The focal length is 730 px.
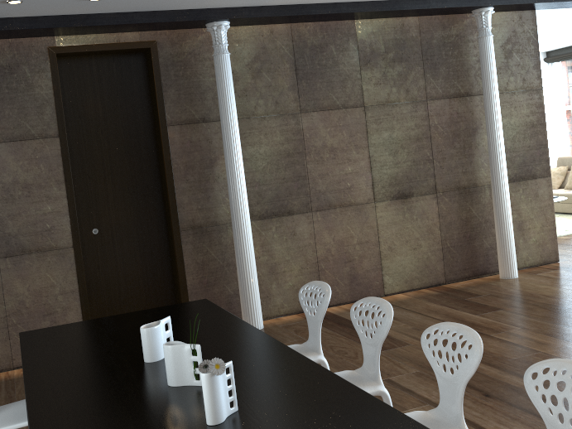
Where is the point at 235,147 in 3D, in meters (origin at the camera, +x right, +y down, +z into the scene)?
(-0.47, -0.62, 6.81)

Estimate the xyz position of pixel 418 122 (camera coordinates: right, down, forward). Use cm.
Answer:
(141, -99, 785)

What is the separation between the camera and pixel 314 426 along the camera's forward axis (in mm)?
2491

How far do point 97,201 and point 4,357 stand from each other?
5.28ft

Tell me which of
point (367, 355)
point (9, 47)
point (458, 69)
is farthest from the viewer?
point (458, 69)

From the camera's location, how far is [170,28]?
6.73 metres

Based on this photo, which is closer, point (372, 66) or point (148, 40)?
point (148, 40)

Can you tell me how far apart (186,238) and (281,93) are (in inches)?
67.2

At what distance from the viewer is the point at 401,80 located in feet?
25.4

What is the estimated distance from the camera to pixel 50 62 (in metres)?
6.46

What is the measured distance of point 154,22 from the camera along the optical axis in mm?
6365

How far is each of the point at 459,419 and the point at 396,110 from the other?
16.6 ft

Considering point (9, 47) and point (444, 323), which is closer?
point (444, 323)

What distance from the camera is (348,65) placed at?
24.7ft

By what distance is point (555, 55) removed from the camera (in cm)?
1463

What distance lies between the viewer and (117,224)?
22.9ft

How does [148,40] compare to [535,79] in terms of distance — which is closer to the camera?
[148,40]

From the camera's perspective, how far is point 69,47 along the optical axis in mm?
6517

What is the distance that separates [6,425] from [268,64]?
177 inches

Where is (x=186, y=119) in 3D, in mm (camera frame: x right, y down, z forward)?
(-946, -902, 6937)

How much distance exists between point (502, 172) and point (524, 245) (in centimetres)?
102

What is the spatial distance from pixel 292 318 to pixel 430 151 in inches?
92.4

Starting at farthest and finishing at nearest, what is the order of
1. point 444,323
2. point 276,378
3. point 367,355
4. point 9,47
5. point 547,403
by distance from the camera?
point 9,47, point 367,355, point 444,323, point 276,378, point 547,403
